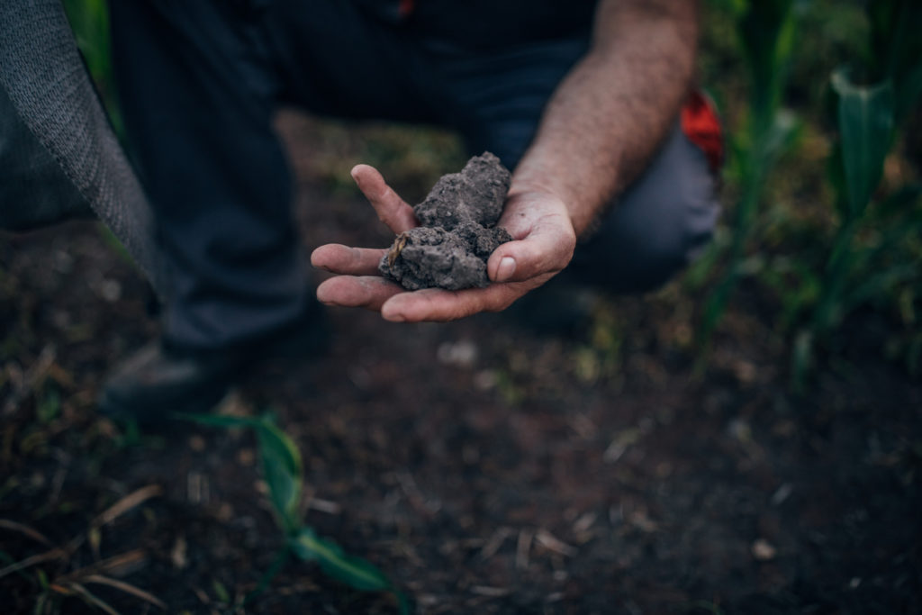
| the black rubber boot observed depth (cm) | 69.8 |
